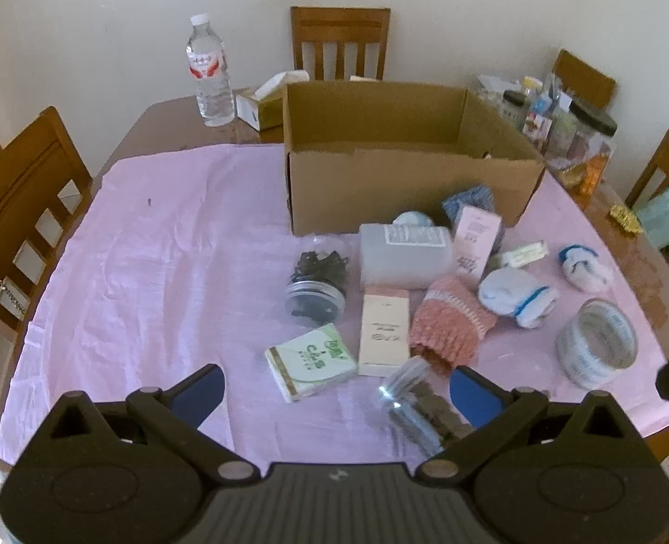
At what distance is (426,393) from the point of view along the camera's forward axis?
0.738 ft

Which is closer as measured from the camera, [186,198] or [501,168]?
[501,168]

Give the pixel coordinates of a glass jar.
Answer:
(416, 415)

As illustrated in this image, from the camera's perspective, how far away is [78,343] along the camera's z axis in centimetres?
26.5

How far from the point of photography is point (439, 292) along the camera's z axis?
0.282m

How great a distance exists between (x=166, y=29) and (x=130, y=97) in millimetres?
334

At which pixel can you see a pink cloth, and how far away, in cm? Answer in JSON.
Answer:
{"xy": [165, 261], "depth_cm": 33.2}

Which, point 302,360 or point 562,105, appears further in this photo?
point 562,105

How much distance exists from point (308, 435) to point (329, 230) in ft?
0.671

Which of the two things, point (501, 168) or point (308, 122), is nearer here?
point (501, 168)

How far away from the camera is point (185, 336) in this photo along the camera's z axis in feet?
0.916

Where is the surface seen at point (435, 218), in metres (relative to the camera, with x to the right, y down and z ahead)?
(0.108, -0.058, 0.358)

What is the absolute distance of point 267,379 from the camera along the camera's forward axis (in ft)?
0.853

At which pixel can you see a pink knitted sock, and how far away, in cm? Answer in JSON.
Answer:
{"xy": [449, 322], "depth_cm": 26.0}

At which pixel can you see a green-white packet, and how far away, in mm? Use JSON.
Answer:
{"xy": [312, 362], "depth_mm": 255}

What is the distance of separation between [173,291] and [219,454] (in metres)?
0.279

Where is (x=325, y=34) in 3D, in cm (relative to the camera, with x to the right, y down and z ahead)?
(-3.4, -86.3, 104.4)

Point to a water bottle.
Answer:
[209, 73]

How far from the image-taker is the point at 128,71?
3.386 ft

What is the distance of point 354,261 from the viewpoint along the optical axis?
341 mm

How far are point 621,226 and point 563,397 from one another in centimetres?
36.6

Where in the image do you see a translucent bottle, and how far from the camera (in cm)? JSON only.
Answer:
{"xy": [405, 255], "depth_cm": 28.0}

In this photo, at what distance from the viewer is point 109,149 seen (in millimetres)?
1276
